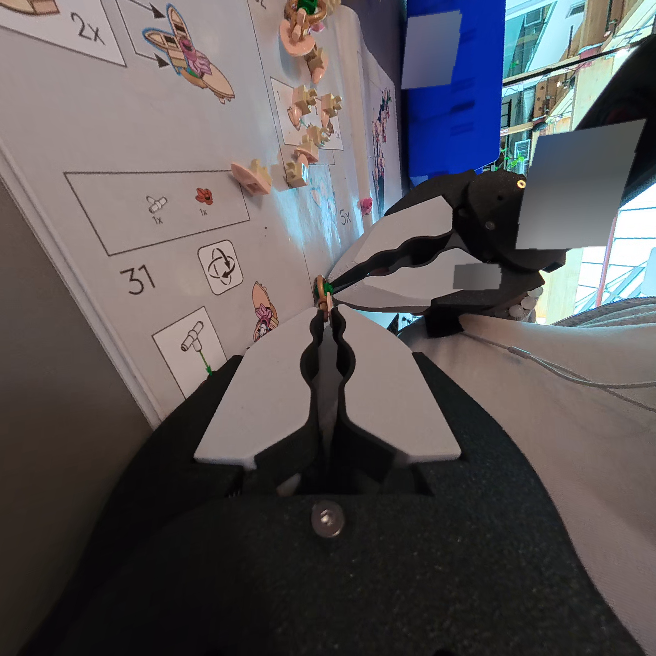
So which is further, the sheet @ x=250, y=175 or point x=536, y=60? Answer: The farther one is point x=536, y=60.
The sheet @ x=250, y=175 and point x=654, y=235: distance? Answer: Just about 20.6 ft.
Find the depth of point x=629, y=240. Answer: Its depth is about 14.4 ft.
What's the range from the camera to point x=581, y=17? Answer: Maybe 14.3 ft.
How far is point x=545, y=114 from where the picture was taken? Answer: Point x=545, y=114 sits about 16.0 ft away.
What's the distance to point x=113, y=122 from the camera position? Answer: Looks like 0.2 ft.
How far is point x=654, y=235 from me, looking through this camera? Answer: Looks like 13.1 ft.
